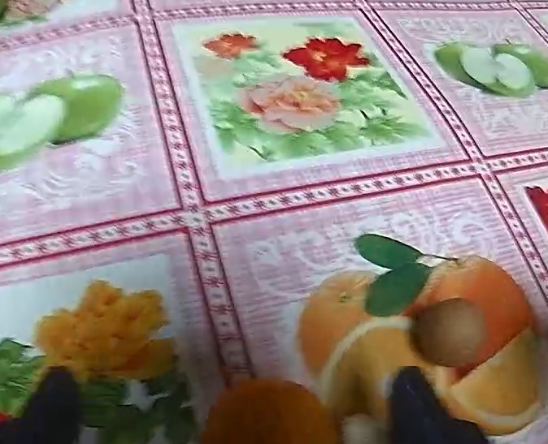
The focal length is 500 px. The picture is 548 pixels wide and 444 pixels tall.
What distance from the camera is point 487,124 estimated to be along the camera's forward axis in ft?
0.711

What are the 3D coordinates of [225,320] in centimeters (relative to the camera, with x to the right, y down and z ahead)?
(-1.4, 3.0, 14.9)

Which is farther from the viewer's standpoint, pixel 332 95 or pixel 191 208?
pixel 332 95

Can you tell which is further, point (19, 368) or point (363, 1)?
point (363, 1)

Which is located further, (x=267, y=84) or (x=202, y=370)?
(x=267, y=84)

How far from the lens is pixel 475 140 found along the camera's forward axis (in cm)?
20.9

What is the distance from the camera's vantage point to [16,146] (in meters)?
0.175

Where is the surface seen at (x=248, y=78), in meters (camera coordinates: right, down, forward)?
(-0.010, -0.062, 0.211)

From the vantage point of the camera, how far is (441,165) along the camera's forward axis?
0.197 m

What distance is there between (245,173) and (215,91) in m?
0.045

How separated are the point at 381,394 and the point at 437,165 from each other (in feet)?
0.322

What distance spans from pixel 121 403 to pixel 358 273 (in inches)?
3.37

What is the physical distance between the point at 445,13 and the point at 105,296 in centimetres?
24.8

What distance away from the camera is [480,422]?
0.458ft

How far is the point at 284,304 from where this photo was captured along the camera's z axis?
0.505 feet

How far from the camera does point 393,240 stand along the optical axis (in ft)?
0.569

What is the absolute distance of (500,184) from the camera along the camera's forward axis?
197 mm

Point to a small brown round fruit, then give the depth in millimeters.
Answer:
(453, 333), 138 millimeters
